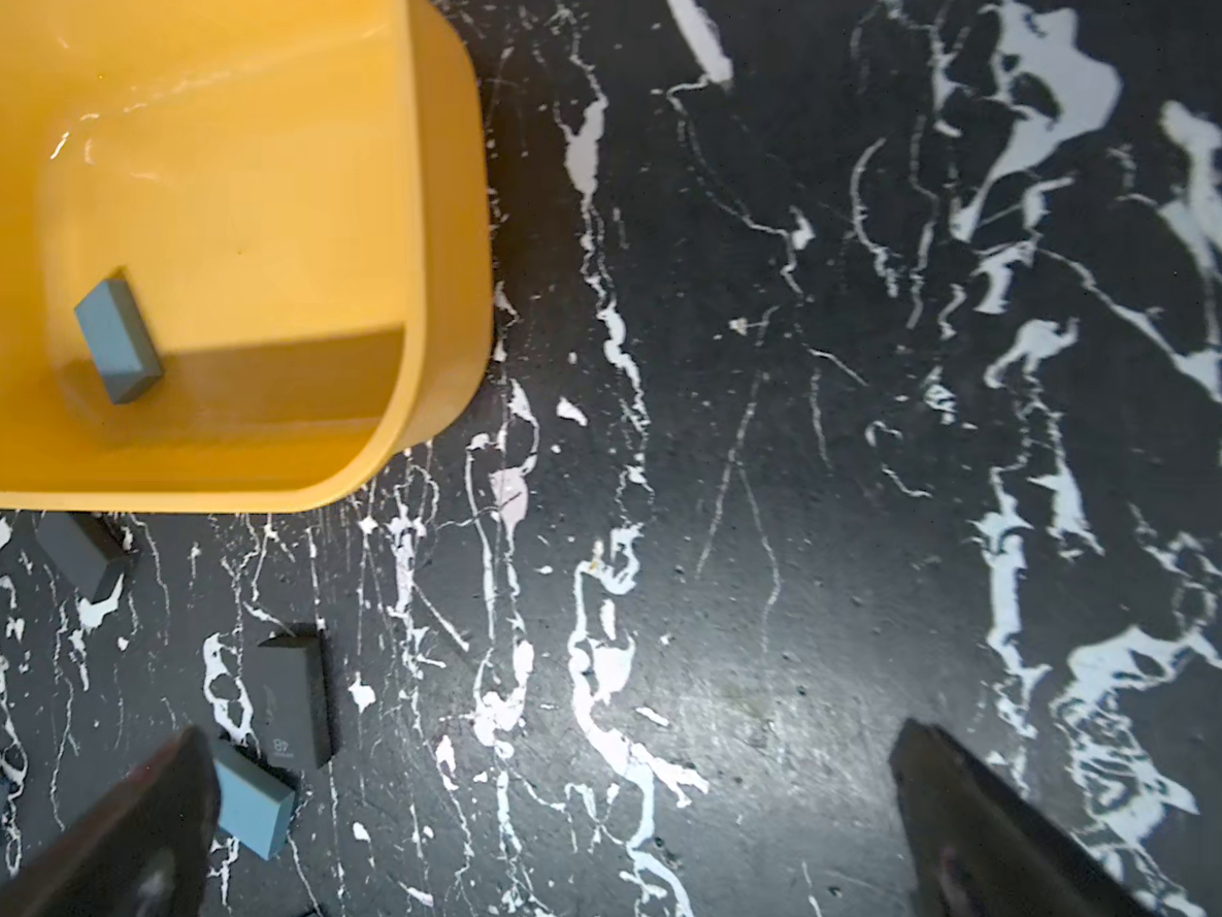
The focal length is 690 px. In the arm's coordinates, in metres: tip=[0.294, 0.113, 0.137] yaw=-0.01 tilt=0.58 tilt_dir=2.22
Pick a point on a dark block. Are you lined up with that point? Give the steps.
Dark block: at (83, 552)
Spot straight below the gripper: (725, 542)
Offset right in the image ~ -0.278 m
Offset up in the image ~ -0.029 m
Image right, in the arm's axes = (cos(yaw), sin(yaw)) = (cos(-0.01), sin(-0.01)) = (1.000, -0.010)
Image up, in the arm's axes = (-sin(yaw), cos(yaw)) = (0.010, 1.000)
Move = offset right * image right + offset up * image up = -0.278 * (1.000, -0.010) + (-0.029) * (0.010, 1.000) = (-0.278, -0.026) m
Goal = tip + move = (0.294, 0.113) + (-0.278, -0.026) = (0.016, 0.087) m
Length of the move = sqrt((-0.278)**2 + (-0.026)**2) = 0.279 m
Lined up (within 0.02 m)? 0.279 >= 0.02, so no
